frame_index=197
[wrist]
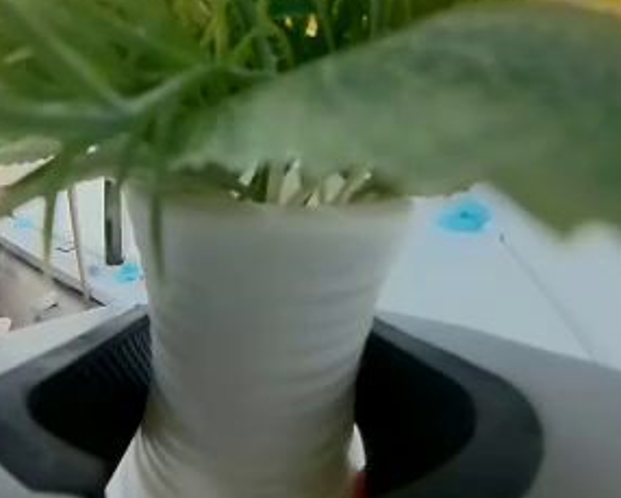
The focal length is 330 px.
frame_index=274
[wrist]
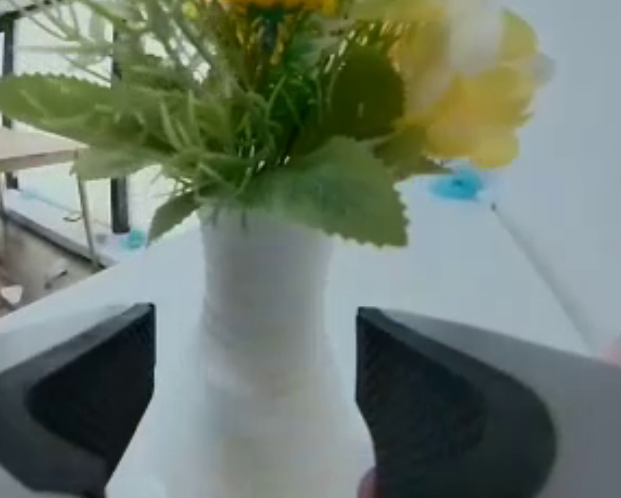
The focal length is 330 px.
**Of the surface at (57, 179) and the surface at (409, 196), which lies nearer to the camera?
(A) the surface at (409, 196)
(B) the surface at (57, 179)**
A

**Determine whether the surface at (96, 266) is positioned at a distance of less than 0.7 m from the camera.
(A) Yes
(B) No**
B

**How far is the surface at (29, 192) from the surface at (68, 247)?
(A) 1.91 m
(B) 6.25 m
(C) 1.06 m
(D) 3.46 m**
C

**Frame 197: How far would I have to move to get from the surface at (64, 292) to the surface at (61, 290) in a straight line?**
0.02 m

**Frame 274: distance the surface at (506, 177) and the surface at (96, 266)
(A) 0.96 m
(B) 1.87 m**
B

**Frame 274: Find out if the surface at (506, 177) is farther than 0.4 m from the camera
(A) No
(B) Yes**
B

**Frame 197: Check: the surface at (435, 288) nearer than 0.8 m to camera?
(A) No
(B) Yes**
B

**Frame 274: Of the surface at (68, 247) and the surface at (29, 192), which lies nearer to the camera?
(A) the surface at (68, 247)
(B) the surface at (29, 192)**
A

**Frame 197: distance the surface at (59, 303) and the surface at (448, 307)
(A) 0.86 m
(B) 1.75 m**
B

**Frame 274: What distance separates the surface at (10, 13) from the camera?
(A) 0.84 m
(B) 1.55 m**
B

